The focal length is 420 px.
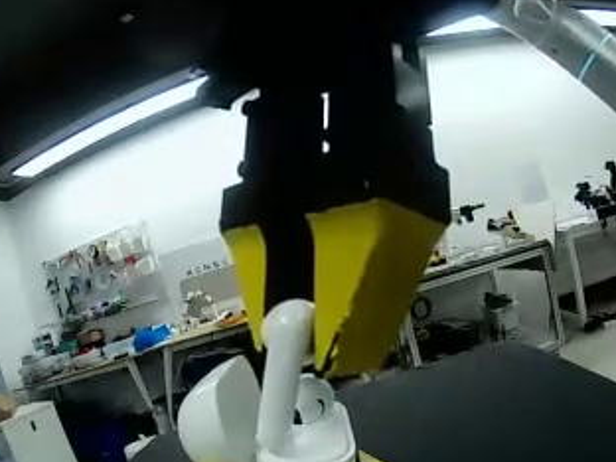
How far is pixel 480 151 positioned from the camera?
305.0cm

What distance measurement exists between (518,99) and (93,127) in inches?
132.84

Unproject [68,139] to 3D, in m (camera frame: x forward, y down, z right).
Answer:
(2.841, -0.790, -1.861)

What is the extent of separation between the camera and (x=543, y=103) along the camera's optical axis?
3.05 m

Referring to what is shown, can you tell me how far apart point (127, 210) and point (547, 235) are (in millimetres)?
3179

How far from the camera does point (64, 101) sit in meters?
3.06

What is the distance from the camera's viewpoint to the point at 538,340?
2361 millimetres

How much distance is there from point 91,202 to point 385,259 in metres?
3.80

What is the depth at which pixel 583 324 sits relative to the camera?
2.40m

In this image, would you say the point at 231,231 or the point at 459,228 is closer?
the point at 231,231

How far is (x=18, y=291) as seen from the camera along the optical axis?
3.21 meters

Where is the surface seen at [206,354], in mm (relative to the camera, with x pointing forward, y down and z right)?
(2650, 813, -688)

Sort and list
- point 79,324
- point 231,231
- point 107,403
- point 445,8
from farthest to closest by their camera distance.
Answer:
point 79,324, point 107,403, point 231,231, point 445,8

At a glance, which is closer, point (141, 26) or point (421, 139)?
point (421, 139)

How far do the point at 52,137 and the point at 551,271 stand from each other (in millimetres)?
3837

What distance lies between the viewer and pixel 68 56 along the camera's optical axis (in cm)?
283.3

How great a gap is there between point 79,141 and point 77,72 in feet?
2.19

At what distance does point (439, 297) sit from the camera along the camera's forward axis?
111.86 inches

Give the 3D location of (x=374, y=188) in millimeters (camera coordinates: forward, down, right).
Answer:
(77, -8, 12)

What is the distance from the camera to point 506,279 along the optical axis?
2.84 m

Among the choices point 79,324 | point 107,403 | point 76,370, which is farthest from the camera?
point 79,324

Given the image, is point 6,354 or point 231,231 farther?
point 6,354

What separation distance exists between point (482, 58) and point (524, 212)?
1.51 m
